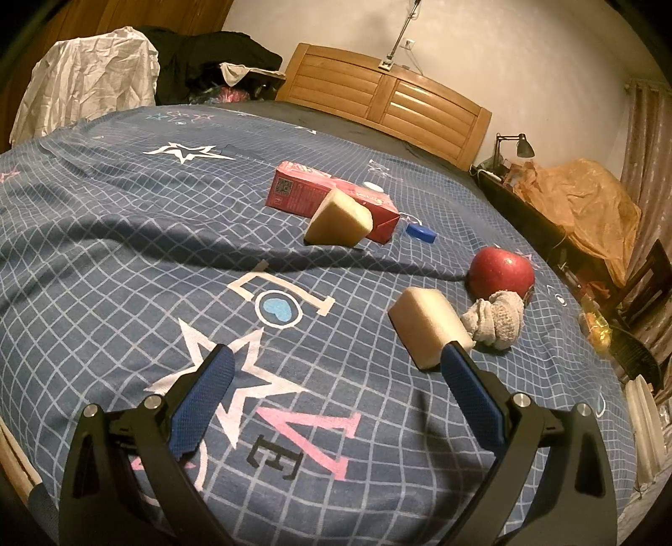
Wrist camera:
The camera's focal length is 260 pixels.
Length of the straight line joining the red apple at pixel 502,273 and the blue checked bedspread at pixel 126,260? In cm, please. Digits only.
29.5

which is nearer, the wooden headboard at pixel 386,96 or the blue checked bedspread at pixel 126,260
blue checked bedspread

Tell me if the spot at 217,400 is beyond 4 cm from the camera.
Yes.

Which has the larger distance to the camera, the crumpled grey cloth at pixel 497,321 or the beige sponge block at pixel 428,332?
crumpled grey cloth

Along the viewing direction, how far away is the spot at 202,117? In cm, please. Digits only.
55.9

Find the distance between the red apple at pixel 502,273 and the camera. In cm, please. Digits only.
20.6

